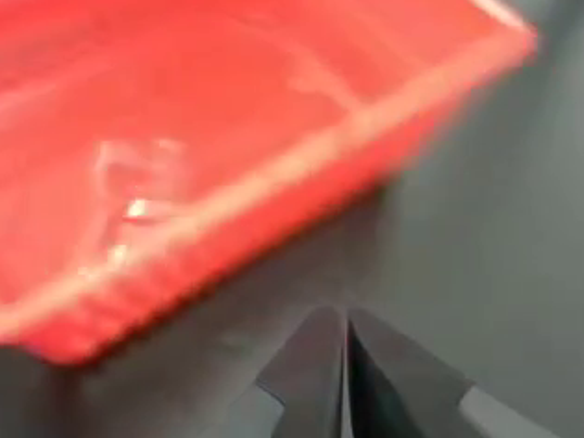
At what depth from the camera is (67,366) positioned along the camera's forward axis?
149mm

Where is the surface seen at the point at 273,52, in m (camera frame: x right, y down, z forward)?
(-0.007, -0.060, 0.218)

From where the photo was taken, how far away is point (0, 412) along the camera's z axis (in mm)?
140

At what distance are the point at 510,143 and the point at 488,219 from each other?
3.9cm

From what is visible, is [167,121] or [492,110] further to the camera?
[492,110]

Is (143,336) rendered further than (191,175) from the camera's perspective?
No

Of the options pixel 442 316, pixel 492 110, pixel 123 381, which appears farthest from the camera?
pixel 492 110

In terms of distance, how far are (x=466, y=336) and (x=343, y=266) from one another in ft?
0.135

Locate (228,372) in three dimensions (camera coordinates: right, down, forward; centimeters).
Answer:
(-1.6, 4.0, 15.6)

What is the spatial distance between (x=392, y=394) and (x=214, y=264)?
9.5 cm

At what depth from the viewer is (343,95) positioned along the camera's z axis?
0.694ft

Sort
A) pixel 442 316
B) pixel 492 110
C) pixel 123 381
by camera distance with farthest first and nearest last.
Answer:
1. pixel 492 110
2. pixel 442 316
3. pixel 123 381

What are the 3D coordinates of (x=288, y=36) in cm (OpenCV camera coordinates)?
(-0.1, -6.7, 22.3)

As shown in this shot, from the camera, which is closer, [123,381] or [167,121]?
[123,381]

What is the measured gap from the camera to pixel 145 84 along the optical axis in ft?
0.660

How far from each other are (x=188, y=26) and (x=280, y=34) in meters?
0.034

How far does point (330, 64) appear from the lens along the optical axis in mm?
215

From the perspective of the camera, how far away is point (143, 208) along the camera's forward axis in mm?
176

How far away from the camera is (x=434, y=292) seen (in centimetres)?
18.2

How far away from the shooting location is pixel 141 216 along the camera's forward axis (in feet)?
0.572

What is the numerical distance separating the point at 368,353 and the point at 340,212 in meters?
0.108

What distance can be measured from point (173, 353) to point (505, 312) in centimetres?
10.0

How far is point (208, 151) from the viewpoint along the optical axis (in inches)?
7.52
